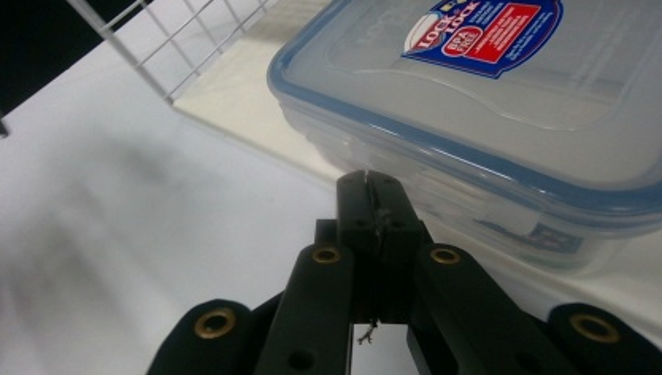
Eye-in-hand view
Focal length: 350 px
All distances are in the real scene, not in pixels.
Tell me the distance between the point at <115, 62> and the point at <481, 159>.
38.2 cm.
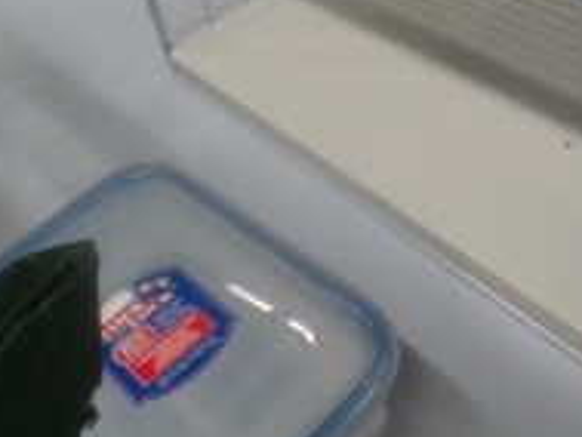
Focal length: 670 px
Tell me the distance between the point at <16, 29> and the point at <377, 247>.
26.6 cm.
